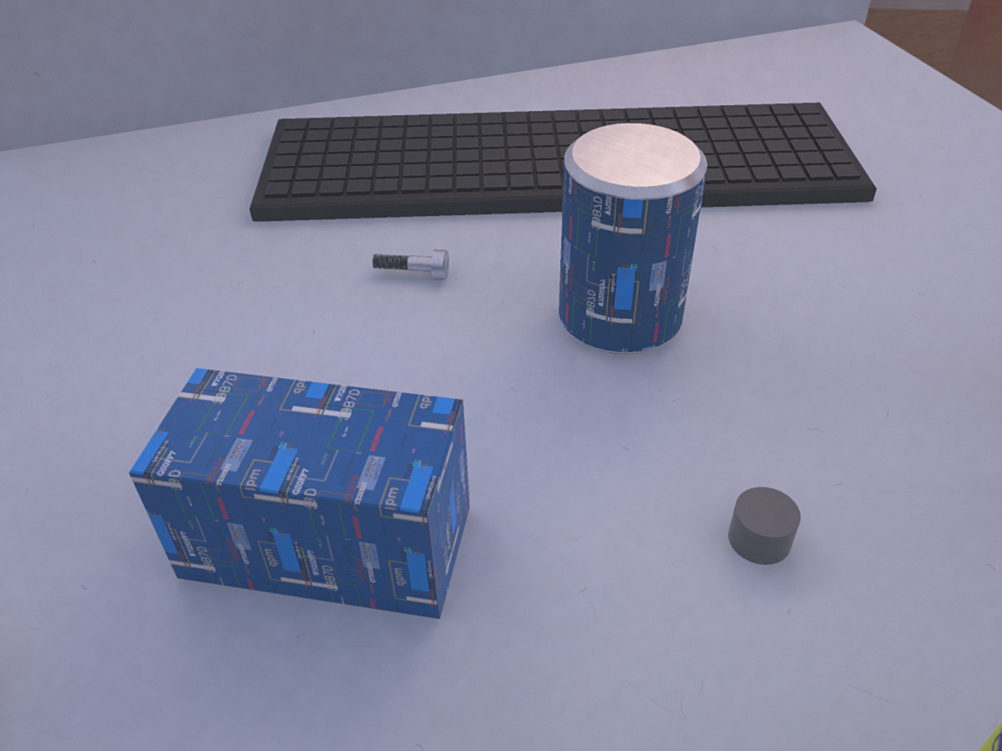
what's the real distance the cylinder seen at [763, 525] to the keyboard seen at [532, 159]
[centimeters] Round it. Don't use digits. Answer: Thirty-five centimetres.
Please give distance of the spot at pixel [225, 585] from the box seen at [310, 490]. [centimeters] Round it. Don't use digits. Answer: Nine centimetres.
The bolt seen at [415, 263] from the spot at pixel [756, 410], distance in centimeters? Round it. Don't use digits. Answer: Twenty-three centimetres.
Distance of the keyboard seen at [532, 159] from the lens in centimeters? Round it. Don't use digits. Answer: Sixty-five centimetres.
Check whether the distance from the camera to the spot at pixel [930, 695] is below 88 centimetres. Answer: Yep.
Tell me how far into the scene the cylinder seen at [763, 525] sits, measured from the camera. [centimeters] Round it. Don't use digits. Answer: Thirty-nine centimetres.
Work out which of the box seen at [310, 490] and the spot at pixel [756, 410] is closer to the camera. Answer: The box seen at [310, 490].
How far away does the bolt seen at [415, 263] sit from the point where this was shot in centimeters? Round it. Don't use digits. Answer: Fifty-six centimetres.
